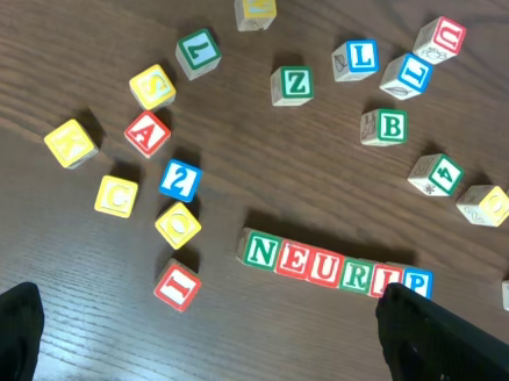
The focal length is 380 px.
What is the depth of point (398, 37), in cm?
38.9
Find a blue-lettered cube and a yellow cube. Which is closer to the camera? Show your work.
Blue-lettered cube: at (404, 83), depth ≈ 35.5 cm
Yellow cube: at (177, 224), depth ≈ 32.0 cm
Compare the depths: 32.0 < 35.5
Closer to the camera: yellow cube
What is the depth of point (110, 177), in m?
0.312
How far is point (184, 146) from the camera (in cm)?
35.3
